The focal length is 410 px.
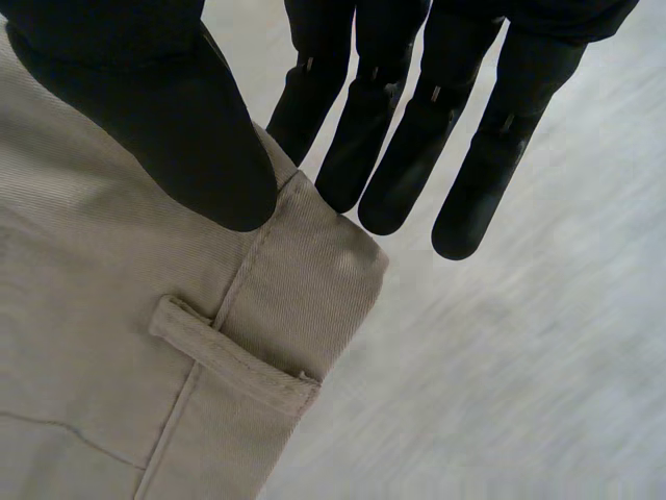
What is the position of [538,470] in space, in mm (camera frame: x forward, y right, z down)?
(482, 248, 265)

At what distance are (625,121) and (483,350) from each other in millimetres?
471

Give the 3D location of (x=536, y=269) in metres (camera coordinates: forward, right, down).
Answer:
(0.576, 0.292, 0.032)

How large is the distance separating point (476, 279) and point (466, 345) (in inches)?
3.66

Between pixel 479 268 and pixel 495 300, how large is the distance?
50 millimetres

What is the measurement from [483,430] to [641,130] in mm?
553

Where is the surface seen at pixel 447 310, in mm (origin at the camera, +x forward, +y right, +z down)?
(553, 160, 87)

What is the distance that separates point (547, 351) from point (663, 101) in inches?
19.65

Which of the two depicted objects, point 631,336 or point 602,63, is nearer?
point 631,336

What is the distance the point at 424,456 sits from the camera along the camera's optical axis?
0.487 meters

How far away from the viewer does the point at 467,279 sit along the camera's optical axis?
570mm

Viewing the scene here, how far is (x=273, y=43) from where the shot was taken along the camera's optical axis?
0.735 metres

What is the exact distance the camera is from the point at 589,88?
2.295 ft

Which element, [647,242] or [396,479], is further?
[647,242]

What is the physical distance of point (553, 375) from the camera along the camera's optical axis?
0.522m

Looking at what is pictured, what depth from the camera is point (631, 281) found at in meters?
0.569

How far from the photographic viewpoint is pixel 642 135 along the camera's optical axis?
0.662 meters

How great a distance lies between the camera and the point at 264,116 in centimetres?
67.4

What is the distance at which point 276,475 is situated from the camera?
480mm

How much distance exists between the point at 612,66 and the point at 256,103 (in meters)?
0.628
